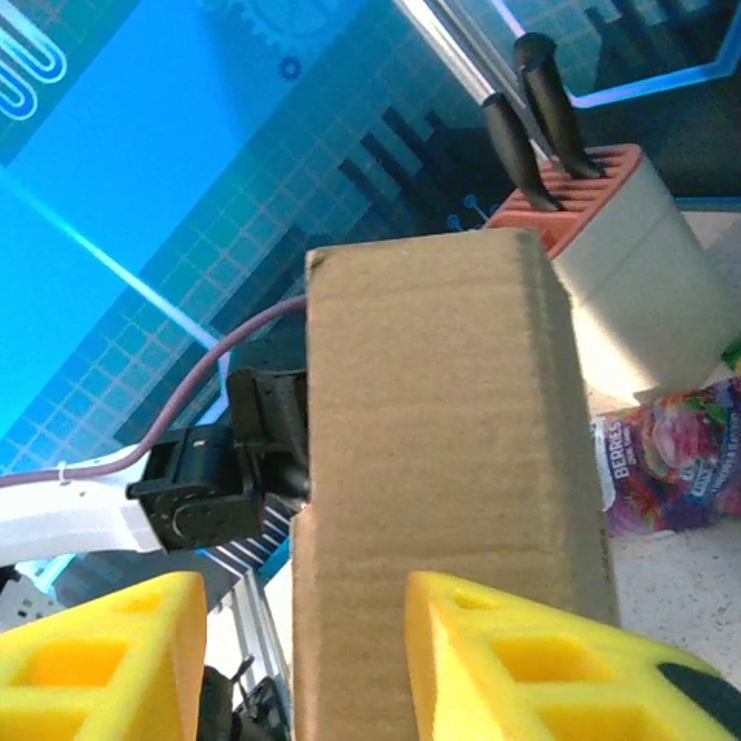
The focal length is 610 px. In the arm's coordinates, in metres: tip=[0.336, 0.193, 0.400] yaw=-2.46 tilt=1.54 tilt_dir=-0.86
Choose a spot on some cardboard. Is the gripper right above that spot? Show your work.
Cardboard: pixel (453, 462)
Spot straight below the gripper: (380, 654)
Offset right in the picture ~ 0.026 m
Offset up in the picture ~ 0.023 m
Picture right, in the arm's axes = (cos(yaw), sin(yaw)) = (cos(-2.46), sin(-2.46)) = (-0.777, -0.630)
Picture up, in the arm's axes = (-sin(yaw), cos(yaw)) = (0.630, -0.777)
Move = offset right * picture right + offset up * picture up = 0.026 * (-0.777, -0.630) + 0.023 * (0.630, -0.777) = (-0.006, -0.034) m
Target = tip + move = (0.336, 0.193) + (-0.006, -0.034) = (0.330, 0.159) m
Distance to move = sqrt((-0.006)**2 + (-0.034)**2) = 0.035 m
Lined up (within 0.02 m)? 0.035 >= 0.02, so no
